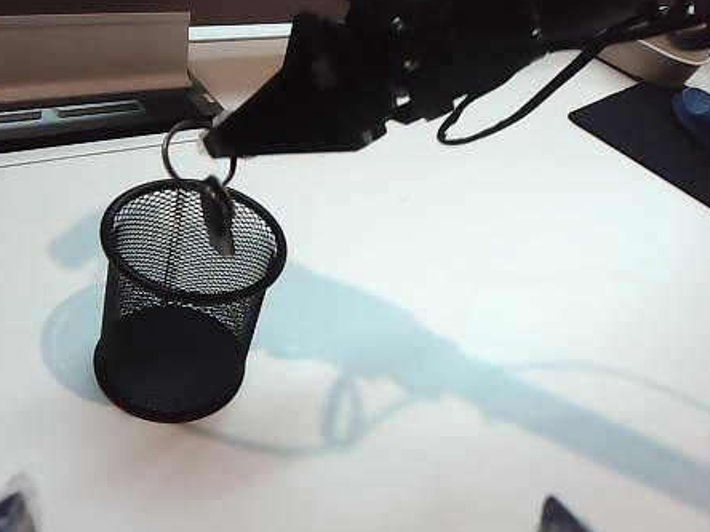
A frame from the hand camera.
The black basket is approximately 2.9in in width.
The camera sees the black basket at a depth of 13.1in.
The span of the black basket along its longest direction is 5.0in.
